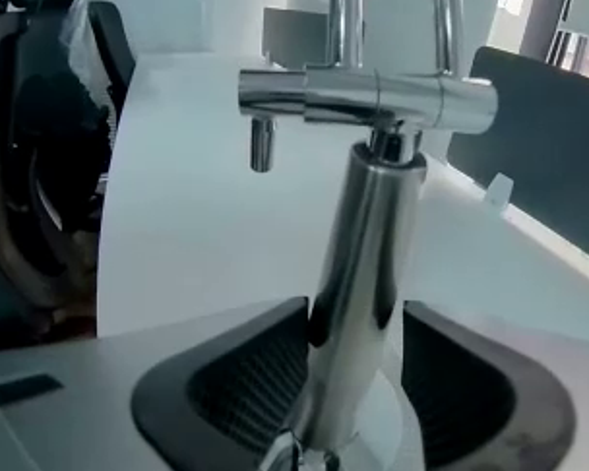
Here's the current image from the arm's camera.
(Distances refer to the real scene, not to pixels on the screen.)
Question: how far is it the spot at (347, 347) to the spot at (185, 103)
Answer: 80.4 centimetres

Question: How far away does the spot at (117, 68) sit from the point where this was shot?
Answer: 84.7 centimetres

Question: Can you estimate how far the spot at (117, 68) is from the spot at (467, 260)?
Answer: 113.3 centimetres

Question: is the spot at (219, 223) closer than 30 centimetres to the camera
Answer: No

